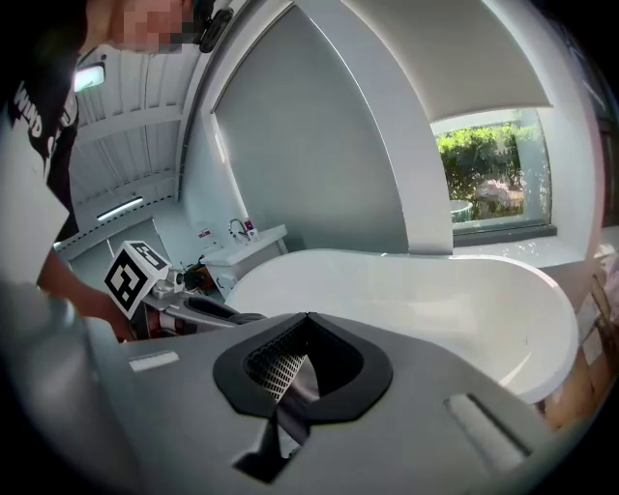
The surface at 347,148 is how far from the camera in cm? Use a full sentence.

Looking through the camera, the surface at 347,148 is about 74 centimeters away.

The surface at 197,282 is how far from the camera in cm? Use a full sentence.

Looking through the camera, the surface at 197,282 is about 202 centimeters away.

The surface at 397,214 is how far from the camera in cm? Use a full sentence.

Looking through the camera, the surface at 397,214 is about 73 centimeters away.

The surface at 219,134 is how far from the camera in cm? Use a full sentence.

Looking through the camera, the surface at 219,134 is about 136 centimeters away.

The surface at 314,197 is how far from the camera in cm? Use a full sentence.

Looking through the camera, the surface at 314,197 is about 100 centimeters away.

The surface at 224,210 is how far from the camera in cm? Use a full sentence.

Looking through the camera, the surface at 224,210 is about 163 centimeters away.

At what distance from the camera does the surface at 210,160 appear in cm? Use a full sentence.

The z-distance from the camera to the surface at 210,160 is 143 centimeters.

